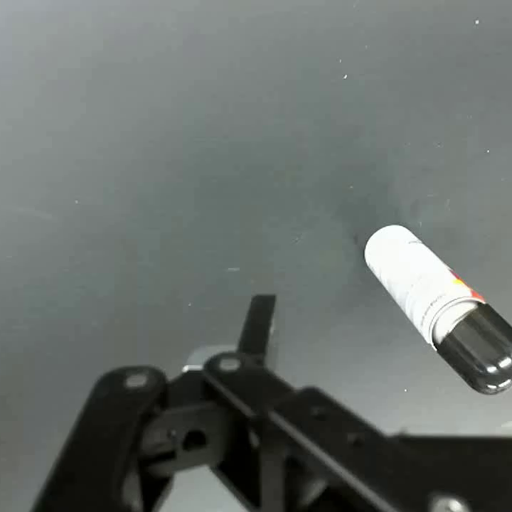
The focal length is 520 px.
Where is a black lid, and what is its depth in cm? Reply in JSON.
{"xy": [485, 350], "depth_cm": 36.1}
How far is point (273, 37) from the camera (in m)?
0.402
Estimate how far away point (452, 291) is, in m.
0.385
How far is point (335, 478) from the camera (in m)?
0.079
